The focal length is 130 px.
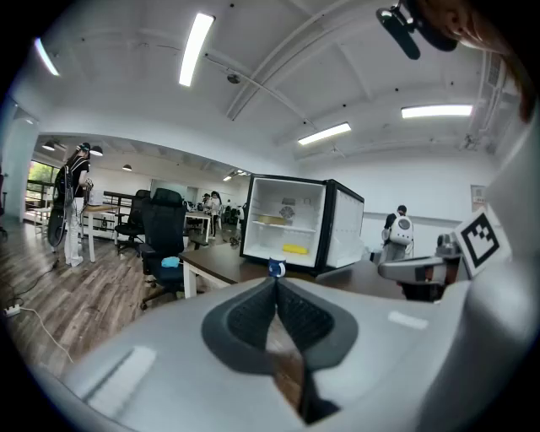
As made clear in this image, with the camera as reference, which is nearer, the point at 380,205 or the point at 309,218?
the point at 309,218

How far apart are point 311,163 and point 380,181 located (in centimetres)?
233.0

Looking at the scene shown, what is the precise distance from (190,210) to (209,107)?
3.331 metres

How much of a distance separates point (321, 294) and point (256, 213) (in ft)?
2.370

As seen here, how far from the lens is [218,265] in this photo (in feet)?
1.879

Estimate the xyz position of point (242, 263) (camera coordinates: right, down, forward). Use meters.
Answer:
(-0.155, 0.259, 0.649)

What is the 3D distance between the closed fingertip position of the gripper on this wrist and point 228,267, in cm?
54.3

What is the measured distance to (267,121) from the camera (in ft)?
9.632

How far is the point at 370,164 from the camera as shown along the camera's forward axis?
281.9 cm

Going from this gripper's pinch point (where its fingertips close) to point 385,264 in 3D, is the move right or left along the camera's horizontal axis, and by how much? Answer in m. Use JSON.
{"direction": "right", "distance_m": 0.172}

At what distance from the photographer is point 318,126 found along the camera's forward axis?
2632 mm

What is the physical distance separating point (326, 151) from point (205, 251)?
4.052 m

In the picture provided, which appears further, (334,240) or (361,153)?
(361,153)

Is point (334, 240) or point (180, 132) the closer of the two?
point (334, 240)

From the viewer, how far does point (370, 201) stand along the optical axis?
2836 millimetres

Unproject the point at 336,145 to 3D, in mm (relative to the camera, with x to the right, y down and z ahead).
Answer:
(1744, -1896, 2976)

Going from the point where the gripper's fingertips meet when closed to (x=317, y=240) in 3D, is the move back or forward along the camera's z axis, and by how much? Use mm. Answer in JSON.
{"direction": "forward", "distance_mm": 510}

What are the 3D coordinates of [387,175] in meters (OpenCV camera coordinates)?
(2.947, -1.030, 2.493)

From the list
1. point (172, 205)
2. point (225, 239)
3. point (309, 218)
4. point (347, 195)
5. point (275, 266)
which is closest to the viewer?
point (275, 266)

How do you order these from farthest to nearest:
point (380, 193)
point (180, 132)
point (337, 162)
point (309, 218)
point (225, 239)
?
point (225, 239), point (337, 162), point (380, 193), point (180, 132), point (309, 218)

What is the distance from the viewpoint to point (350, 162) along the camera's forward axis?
324.7 cm

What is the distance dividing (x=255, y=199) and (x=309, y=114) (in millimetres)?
2906

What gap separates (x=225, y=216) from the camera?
485.3 cm

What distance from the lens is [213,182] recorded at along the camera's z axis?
4925mm

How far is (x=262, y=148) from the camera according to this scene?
364.5 cm

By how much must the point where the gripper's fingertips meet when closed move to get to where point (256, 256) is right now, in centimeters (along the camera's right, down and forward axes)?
(-8.7, 16.9, 55.2)

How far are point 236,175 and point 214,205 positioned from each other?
5.277ft
